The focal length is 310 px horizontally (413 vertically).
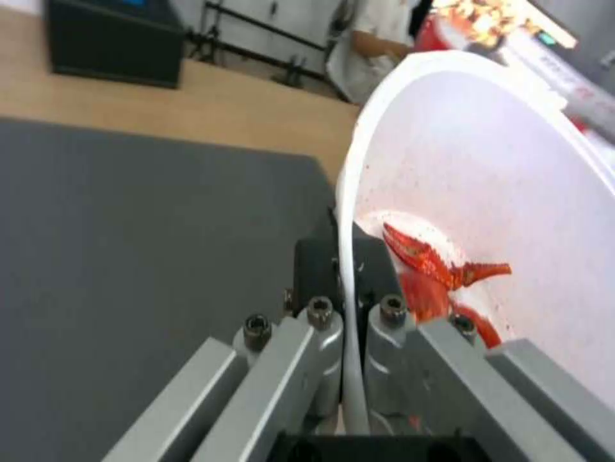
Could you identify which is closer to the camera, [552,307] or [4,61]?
[552,307]

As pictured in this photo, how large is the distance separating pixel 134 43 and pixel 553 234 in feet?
1.952

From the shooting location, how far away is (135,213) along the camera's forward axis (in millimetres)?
399

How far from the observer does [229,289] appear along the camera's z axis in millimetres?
392

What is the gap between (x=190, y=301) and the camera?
361mm

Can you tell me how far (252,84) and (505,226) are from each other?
0.677m

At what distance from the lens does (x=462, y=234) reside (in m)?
0.235

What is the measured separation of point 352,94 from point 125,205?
1.951 m

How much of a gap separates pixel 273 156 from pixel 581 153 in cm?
49.9

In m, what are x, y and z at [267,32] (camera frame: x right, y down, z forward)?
(-0.394, -1.445, 2.999)

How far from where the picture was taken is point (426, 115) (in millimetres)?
189

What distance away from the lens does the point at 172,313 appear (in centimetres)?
34.4

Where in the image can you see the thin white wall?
(348, 335)

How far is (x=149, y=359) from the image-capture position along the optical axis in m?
0.307

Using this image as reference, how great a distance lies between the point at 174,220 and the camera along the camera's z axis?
419mm

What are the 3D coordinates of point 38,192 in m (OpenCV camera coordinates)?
(-0.315, -0.035, 0.357)

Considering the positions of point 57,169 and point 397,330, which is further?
point 57,169

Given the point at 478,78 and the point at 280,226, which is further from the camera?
the point at 280,226
